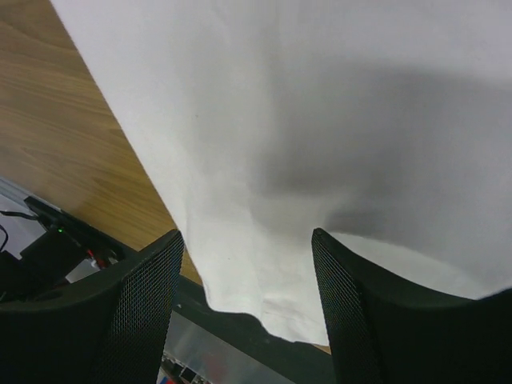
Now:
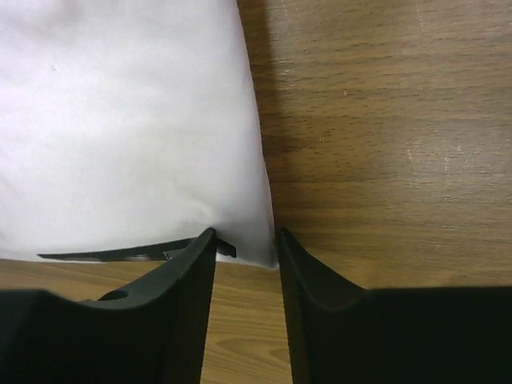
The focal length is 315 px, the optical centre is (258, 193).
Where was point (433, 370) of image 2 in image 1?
on the gripper
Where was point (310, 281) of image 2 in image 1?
on the gripper
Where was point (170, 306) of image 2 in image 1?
on the gripper
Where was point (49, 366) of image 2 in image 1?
on the gripper
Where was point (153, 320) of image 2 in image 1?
on the gripper
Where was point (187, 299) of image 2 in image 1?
on the gripper
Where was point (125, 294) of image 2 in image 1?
on the gripper
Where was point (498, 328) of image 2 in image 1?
on the gripper
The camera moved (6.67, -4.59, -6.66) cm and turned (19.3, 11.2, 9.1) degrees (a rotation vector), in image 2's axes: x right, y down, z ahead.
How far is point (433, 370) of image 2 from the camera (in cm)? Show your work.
In image 1: it moves with the camera, so can't triangulate
Depth by eye ≈ 2.9 cm
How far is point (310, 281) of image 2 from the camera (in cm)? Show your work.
In image 1: it moves with the camera, so can't triangulate
Depth by eye ≈ 8.4 cm
